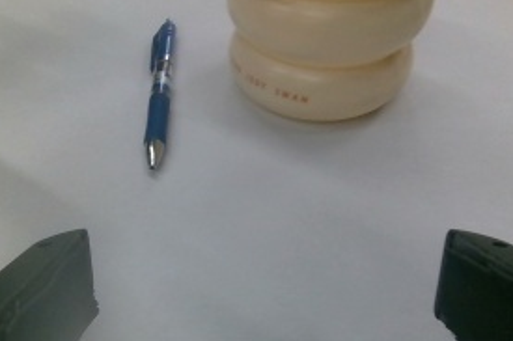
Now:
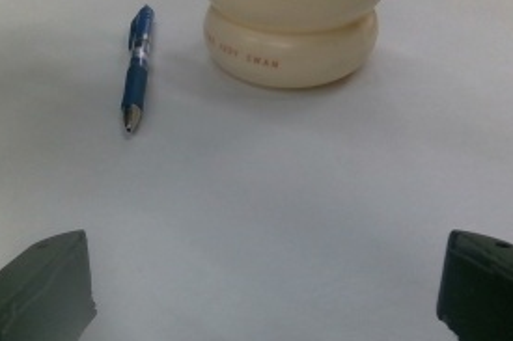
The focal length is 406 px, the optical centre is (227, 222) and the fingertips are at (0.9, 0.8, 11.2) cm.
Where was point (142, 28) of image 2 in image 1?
[164, 48]
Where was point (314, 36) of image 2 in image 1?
[345, 71]
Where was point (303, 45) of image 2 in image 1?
[333, 80]
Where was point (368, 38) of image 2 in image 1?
[402, 70]
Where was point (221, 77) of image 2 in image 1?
[246, 106]
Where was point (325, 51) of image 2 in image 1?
[356, 86]
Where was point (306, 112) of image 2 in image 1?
[335, 149]
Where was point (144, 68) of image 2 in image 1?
[166, 94]
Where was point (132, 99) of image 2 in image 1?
[154, 132]
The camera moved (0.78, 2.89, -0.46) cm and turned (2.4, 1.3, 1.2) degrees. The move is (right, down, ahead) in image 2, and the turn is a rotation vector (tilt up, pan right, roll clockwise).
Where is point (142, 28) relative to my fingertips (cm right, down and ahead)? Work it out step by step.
Match in image 1: (164, 48)
Lens distortion: small
Without the rotation = (164, 48) rotated by (-2.4, -1.3, -1.2) degrees = (152, 69)
Disparity in y = 69 - 28 = 41 px
Pixels from centre = 69 - 222 = -153 px
Depth = (focal length * move down - pixels from centre * move ahead) / disparity = (406 * 2.89 - (-153) * (-0.46)) / 41 = (1173.34 - 70.38) / 41 = 1102.96 / 41 = 26.9 cm
Right of the camera = (x - centre x) * depth / focal length = (142 - 227) * 26.9 / 406 = -5.6 cm
Down from the camera = (y - centre y) * depth / focal length = (28 - 222) * 26.9 / 406 = -12.9 cm
Offset = (right, down, depth) - fingertips = (-5.6, -12.9, 26.9) - (0.9, 0.8, 11.2) = (-6.5, -13.7, 15.7) cm
Between the fingers? no
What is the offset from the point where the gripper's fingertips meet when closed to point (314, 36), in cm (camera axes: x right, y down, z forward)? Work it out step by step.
Match in image 1: (345, 71)
Lens distortion: small
Without the rotation = (345, 71) rotated by (-2.4, -1.3, -1.2) degrees = (331, 89)
Disparity in y = 89 - 36 = 53 px
Pixels from centre = 89 - 222 = -133 px
Depth = (focal length * move down - pixels from centre * move ahead) / disparity = (406 * 2.89 - (-133) * (-0.46)) / 53 = (1173.34 - 61.18) / 53 = 1112.16 / 53 = 21.0 cm
Right of the camera = (x - centre x) * depth / focal length = (314 - 227) * 21.0 / 406 = 4.5 cm
Down from the camera = (y - centre y) * depth / focal length = (36 - 222) * 21.0 / 406 = -9.6 cm
Offset = (right, down, depth) - fingertips = (4.5, -9.6, 21.0) - (0.9, 0.8, 11.2) = (3.6, -10.4, 9.8) cm
Between the fingers? no
